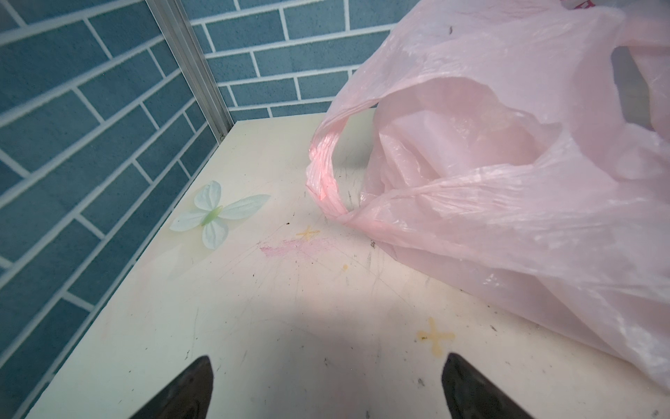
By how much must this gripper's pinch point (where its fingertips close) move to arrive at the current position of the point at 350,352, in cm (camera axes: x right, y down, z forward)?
(1.7, 3.3, 7.1)

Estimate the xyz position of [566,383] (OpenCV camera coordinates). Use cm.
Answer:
(14.1, 8.7, 13.7)

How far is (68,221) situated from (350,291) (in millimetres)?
300

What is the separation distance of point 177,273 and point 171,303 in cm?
3.1

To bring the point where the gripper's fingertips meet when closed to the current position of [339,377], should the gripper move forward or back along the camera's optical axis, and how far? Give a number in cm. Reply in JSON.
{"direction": "forward", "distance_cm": 6.3}

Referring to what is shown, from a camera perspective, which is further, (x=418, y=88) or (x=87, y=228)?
(x=87, y=228)

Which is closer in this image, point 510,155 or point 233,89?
point 510,155

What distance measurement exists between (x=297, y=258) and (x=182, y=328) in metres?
0.108

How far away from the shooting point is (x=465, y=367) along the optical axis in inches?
3.17

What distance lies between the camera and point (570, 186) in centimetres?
8.0

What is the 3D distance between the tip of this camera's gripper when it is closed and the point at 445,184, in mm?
87

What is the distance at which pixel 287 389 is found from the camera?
0.515 ft

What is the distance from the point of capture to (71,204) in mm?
248

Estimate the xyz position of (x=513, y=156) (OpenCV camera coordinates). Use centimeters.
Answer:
(7.8, -2.7, 9.8)

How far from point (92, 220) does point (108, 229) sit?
20mm

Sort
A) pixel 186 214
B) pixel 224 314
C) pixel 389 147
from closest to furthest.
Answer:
pixel 389 147 < pixel 224 314 < pixel 186 214

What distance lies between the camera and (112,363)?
18.6cm

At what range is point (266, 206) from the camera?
10.79 inches

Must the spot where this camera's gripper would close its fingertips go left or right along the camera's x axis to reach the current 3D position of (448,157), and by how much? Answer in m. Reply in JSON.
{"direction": "right", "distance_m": 0.058}

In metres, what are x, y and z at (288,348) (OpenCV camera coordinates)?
(-0.028, 0.085, 0.173)

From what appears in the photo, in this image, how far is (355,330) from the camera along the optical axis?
6.84 inches

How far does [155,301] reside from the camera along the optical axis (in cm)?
21.7

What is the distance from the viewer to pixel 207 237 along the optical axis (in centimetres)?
25.7

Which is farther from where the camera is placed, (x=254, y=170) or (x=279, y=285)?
(x=254, y=170)

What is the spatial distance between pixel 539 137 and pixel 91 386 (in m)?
0.312

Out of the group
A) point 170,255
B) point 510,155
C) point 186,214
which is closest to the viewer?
point 510,155
